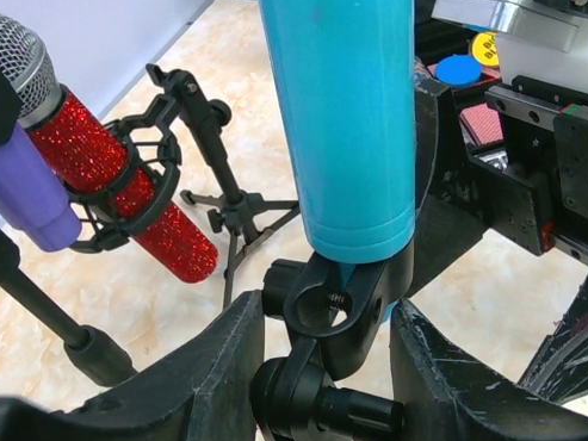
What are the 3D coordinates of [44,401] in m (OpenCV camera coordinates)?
(-0.214, 0.156, 0.448)

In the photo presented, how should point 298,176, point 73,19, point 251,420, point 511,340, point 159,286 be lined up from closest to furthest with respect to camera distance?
point 251,420 < point 298,176 < point 511,340 < point 159,286 < point 73,19

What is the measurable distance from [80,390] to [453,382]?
0.437 meters

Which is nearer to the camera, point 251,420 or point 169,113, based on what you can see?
point 251,420

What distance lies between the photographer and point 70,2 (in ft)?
2.195

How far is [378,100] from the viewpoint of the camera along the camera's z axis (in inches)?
4.21

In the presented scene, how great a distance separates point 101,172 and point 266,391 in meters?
0.250

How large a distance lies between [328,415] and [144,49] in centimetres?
77.6

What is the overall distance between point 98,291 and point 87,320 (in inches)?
1.23

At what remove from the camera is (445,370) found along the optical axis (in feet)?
0.292

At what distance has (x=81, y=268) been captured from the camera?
53.7 centimetres

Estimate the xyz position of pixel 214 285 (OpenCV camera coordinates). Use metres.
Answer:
(-0.074, 0.061, 0.486)

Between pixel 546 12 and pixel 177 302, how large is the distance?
1.296 ft

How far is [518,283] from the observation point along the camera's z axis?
41.8cm

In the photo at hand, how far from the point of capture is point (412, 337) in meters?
0.107

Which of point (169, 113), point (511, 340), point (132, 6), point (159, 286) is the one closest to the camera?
point (169, 113)

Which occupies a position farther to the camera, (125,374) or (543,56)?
(125,374)

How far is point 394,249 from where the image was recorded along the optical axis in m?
0.133

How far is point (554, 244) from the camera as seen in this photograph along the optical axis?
26.2 centimetres

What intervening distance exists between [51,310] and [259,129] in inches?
15.43

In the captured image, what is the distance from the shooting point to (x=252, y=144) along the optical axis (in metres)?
0.602

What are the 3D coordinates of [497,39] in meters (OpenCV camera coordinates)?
(0.084, -0.074, 0.209)
